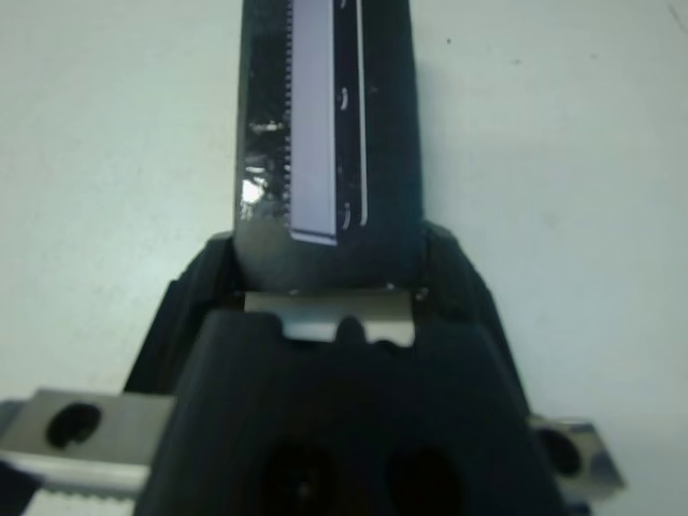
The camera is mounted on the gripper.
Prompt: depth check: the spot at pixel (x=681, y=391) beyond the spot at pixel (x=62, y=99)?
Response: no

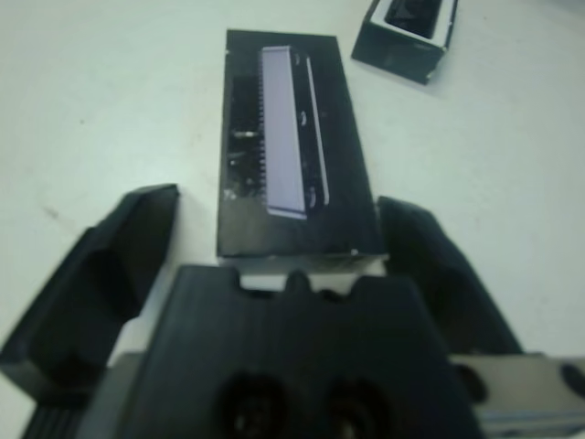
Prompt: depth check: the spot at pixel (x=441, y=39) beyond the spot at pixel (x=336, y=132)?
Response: yes

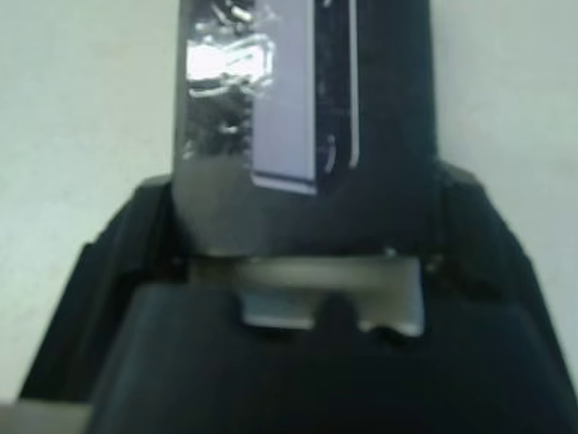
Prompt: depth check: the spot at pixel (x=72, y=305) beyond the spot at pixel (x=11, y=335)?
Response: no

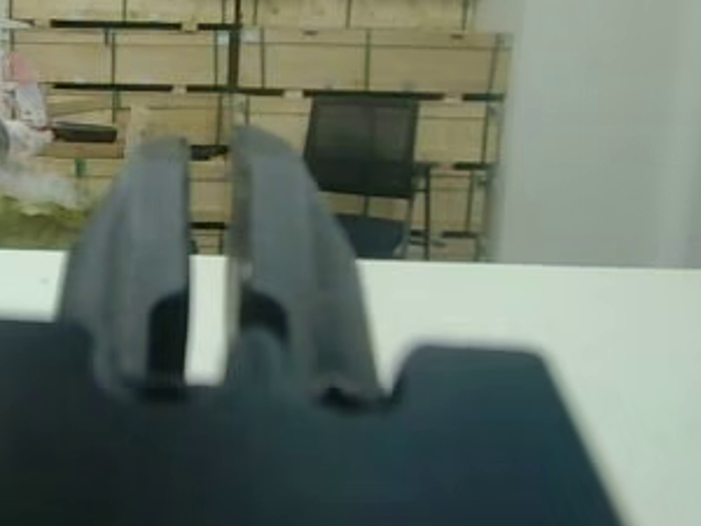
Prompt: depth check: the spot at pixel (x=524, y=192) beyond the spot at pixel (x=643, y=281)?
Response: yes

